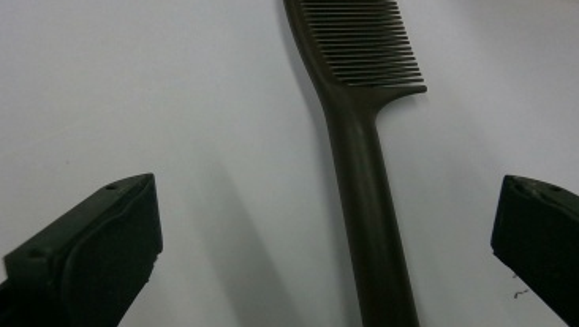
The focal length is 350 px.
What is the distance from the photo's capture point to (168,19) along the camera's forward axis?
152 mm

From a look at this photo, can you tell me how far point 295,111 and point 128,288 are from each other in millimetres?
94

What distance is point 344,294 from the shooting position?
0.422ft

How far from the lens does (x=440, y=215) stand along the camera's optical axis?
0.137 metres

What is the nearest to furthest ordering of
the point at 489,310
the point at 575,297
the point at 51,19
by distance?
1. the point at 575,297
2. the point at 489,310
3. the point at 51,19

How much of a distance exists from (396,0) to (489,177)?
8.9cm

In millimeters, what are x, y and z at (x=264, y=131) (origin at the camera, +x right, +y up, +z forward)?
(-10, 13, 142)

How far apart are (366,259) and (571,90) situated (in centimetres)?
12.6

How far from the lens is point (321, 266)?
0.429 ft

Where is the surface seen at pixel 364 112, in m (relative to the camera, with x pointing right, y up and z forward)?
(0.029, 0.020, 0.132)

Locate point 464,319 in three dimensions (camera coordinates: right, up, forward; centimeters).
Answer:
(6.6, -5.9, 12.8)

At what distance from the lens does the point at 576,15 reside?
0.531ft

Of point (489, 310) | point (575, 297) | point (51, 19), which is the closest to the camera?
point (575, 297)

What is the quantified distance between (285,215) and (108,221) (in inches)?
3.03

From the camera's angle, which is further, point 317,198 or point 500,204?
point 317,198

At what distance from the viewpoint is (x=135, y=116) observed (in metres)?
0.141

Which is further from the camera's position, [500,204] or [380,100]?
[380,100]

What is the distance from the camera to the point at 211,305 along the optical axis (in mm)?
126

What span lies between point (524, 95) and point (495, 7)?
4.6 centimetres

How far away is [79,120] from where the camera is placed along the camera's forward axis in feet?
0.459

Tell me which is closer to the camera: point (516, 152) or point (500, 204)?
point (500, 204)

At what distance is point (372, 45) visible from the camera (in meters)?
0.147

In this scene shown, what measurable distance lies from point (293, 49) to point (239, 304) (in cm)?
10.7
